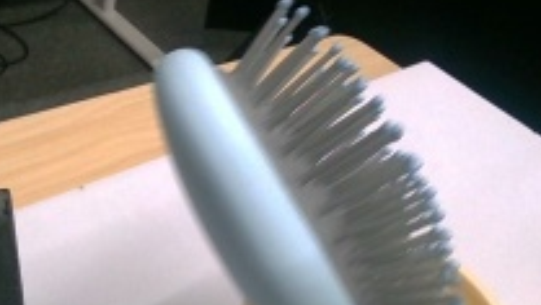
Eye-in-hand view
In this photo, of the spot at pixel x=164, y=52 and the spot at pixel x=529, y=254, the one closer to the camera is the spot at pixel x=529, y=254.
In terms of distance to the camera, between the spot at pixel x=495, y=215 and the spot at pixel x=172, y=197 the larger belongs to the spot at pixel x=495, y=215.
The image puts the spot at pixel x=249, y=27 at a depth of 65.0 inches.
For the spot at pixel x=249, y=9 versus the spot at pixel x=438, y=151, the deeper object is the spot at pixel x=249, y=9.
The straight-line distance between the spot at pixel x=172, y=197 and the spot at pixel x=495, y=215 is 9.5 inches.
